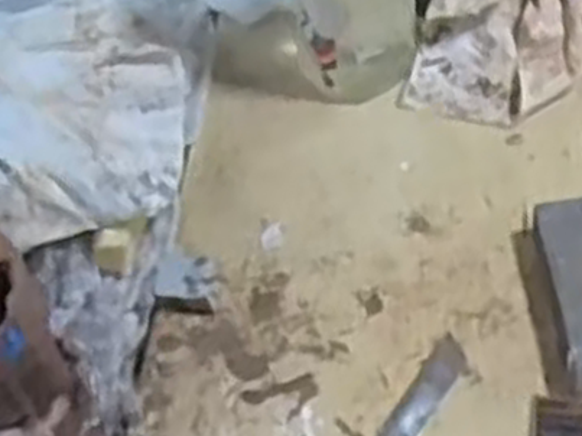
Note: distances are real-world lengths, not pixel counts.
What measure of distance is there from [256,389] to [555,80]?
24.9 centimetres

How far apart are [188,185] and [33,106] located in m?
0.090

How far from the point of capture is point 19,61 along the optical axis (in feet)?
2.038

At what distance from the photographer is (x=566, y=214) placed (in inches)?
21.99

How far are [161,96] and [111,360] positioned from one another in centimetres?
14.9

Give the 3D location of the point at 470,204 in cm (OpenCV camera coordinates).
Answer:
(9.6, -0.7, 60.3)

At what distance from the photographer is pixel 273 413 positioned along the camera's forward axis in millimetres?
540

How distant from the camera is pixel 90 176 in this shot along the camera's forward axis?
589 mm

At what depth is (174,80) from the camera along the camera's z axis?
630mm

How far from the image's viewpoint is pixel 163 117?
62.7cm

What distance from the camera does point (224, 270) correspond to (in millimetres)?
590

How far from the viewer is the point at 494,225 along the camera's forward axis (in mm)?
592

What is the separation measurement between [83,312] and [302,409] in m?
0.128

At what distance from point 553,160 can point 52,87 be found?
273 mm

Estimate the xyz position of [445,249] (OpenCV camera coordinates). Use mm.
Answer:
(81, 16, 587)

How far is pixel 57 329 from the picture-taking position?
1.905 feet

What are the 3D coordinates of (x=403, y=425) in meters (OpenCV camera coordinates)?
(0.053, 0.096, 0.531)
